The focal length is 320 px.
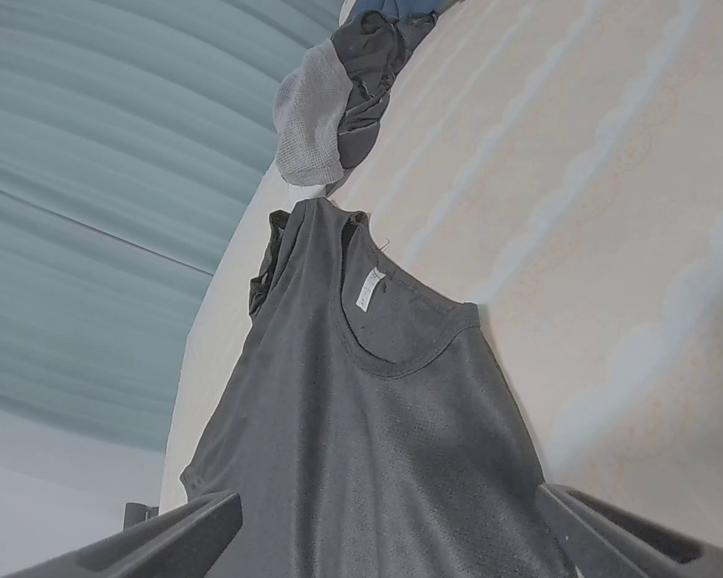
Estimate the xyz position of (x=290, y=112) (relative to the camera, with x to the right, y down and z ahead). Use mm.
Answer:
(-84, -208, 354)

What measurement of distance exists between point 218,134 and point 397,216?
1.456m

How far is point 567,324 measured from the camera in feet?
0.366

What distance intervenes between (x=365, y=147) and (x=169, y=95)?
1392 mm

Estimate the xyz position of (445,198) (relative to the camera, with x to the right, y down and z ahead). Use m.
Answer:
(0.056, -0.063, 0.213)

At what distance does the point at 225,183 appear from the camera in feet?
4.812

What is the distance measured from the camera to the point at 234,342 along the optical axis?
56.1 cm

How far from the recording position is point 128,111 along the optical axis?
1.172m

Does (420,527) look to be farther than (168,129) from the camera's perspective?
No

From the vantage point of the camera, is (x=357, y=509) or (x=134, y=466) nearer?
(x=357, y=509)

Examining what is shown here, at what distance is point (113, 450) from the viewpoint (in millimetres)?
1859

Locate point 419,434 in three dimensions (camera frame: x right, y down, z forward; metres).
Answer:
(0.028, 0.071, 0.145)

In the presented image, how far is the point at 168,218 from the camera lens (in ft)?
4.786

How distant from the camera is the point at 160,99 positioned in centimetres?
120.0

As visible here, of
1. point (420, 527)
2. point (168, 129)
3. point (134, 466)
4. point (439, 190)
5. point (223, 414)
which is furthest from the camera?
point (134, 466)

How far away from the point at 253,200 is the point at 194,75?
0.676 m

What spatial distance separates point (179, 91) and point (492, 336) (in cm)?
165.4

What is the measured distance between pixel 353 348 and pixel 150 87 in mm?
1622

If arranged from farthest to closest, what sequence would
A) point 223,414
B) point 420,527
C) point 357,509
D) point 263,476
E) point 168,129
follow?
point 168,129 → point 223,414 → point 263,476 → point 357,509 → point 420,527

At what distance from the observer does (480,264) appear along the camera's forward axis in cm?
16.4

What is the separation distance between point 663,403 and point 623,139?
0.119 m

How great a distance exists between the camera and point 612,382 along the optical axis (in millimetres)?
88

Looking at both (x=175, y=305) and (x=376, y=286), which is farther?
(x=175, y=305)
